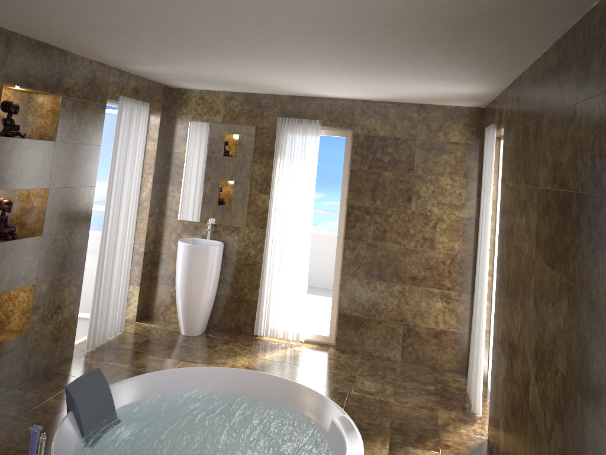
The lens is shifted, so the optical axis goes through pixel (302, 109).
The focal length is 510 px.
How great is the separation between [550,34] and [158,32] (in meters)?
2.16

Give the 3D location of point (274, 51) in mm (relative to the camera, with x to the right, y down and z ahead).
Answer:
(-186, -380, 3323)

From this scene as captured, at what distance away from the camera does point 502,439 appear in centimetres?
311

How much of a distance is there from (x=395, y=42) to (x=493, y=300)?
298cm

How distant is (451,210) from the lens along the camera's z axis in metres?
4.97

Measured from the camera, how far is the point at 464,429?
370 centimetres

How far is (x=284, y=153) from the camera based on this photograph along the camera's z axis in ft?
17.6

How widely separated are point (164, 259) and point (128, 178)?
1.15 metres

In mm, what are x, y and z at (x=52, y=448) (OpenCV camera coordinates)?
(-1298, 1758, 2655)

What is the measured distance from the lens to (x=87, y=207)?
439cm

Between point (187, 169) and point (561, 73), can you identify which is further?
point (187, 169)

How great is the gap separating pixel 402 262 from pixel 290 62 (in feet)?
8.26

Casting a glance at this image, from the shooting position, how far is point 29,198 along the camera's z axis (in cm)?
393

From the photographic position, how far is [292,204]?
5.28 meters

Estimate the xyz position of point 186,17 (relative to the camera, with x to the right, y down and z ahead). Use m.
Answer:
(-0.62, -0.48, 2.69)

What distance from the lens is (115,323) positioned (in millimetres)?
4828

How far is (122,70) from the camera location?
4766mm

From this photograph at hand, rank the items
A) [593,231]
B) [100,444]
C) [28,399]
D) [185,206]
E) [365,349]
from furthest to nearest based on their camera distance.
[185,206] → [365,349] → [28,399] → [100,444] → [593,231]

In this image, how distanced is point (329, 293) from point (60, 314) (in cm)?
410

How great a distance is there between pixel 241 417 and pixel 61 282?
1.82 meters

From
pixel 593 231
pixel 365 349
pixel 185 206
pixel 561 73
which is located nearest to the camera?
pixel 593 231

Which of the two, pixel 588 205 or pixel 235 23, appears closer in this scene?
pixel 588 205
